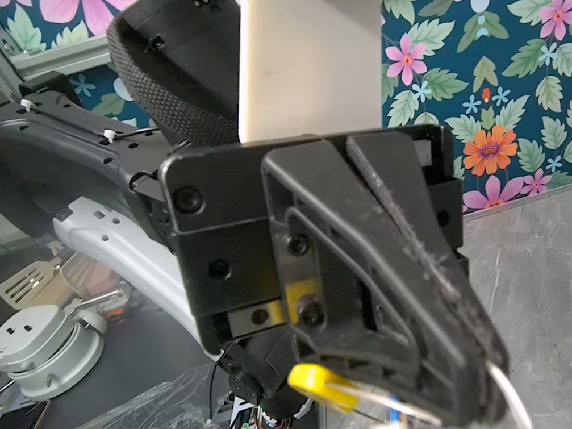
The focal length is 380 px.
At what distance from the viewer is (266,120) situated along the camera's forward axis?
13.2cm

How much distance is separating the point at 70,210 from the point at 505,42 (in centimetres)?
59.8

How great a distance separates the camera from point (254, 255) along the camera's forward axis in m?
0.133

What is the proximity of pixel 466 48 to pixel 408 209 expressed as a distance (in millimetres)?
592

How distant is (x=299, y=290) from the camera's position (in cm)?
11.7

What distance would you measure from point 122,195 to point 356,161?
22.5 centimetres

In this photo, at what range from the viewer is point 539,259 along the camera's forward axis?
19.62 inches

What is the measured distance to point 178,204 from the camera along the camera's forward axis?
0.124 m

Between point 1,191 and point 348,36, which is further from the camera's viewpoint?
point 1,191

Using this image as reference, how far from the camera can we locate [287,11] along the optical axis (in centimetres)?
11.6

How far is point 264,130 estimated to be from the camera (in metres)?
0.133

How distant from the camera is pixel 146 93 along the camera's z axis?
7.80 inches

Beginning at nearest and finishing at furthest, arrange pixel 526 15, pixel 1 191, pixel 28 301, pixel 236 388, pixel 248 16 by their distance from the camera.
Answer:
pixel 248 16 → pixel 1 191 → pixel 236 388 → pixel 526 15 → pixel 28 301

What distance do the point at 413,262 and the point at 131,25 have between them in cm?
16.4

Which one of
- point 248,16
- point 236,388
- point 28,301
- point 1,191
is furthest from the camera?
point 28,301

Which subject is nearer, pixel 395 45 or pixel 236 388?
pixel 236 388

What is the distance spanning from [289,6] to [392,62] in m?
0.528

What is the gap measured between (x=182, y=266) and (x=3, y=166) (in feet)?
0.996

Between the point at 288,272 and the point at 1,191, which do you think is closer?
the point at 288,272

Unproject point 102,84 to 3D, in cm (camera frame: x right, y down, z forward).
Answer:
(-24.6, -17.2, 65.3)

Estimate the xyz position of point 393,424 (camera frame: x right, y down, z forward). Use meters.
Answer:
(0.024, 0.045, 0.082)

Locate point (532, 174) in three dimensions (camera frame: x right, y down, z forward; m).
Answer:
(0.479, -0.077, 0.657)

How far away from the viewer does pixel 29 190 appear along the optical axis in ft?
1.291
